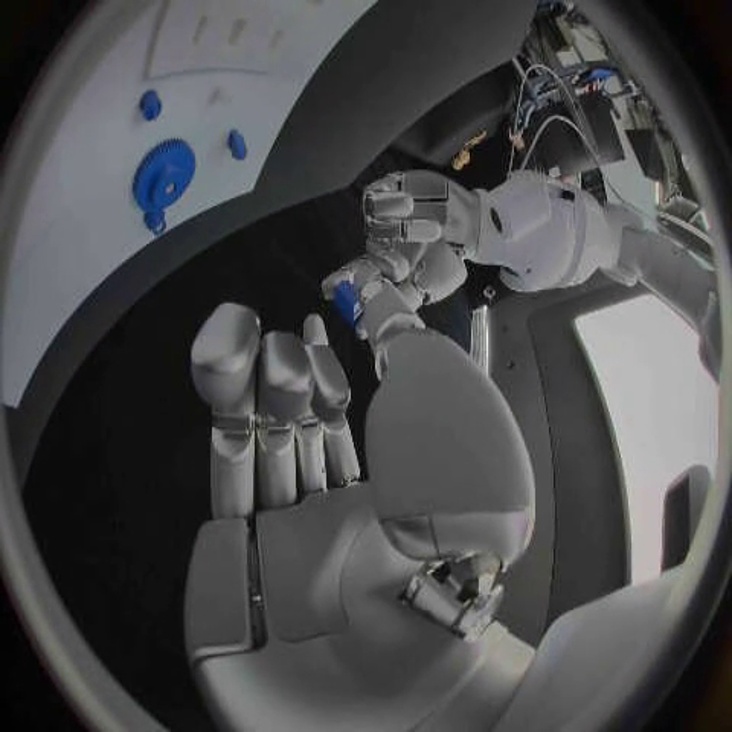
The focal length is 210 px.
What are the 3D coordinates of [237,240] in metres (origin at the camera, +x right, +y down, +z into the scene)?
(-0.412, -0.335, 0.569)

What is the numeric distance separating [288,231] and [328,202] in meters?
0.333

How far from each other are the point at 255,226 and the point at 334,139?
466 millimetres

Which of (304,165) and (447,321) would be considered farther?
(447,321)

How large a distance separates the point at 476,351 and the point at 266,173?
101.73 inches

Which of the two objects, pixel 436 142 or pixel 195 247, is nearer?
pixel 195 247

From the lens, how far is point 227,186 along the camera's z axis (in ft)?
0.642

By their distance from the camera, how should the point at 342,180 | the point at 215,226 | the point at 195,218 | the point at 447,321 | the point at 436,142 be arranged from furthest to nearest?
the point at 447,321 → the point at 436,142 → the point at 342,180 → the point at 215,226 → the point at 195,218

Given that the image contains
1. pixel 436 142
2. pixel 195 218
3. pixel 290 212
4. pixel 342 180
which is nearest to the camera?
pixel 195 218

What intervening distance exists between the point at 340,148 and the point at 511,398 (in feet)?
6.717

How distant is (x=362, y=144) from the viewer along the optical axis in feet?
1.221

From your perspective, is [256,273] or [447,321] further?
[447,321]

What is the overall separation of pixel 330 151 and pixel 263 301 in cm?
45.1

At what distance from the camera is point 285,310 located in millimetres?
707

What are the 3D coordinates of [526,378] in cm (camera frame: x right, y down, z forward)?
(157.7, 10.7, 157.4)

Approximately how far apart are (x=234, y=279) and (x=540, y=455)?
2079 millimetres

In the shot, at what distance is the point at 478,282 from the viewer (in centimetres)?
245.6

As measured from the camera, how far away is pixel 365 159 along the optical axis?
0.467 meters

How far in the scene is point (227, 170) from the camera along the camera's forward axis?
0.560ft

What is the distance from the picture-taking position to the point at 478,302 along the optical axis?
2.578 m

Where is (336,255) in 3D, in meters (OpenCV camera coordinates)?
(-0.116, -0.424, 0.939)

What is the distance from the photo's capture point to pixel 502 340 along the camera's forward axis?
2030 millimetres

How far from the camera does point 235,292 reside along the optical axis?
568 mm
